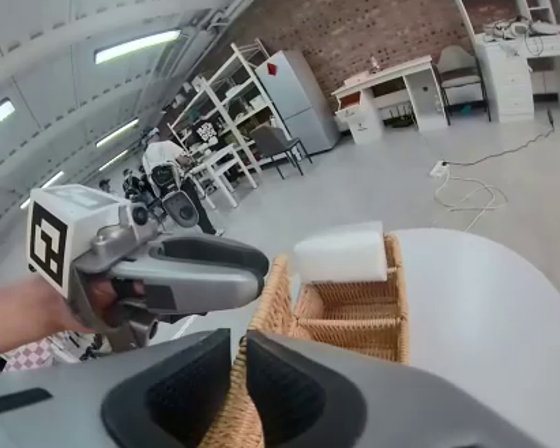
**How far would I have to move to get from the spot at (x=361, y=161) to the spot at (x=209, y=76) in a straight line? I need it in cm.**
316 cm

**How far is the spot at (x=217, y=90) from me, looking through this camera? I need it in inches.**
145 in

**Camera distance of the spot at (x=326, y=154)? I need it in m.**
3.04 m

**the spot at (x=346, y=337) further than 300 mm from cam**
no

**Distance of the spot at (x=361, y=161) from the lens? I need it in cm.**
234 cm

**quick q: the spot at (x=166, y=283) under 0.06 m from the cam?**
no

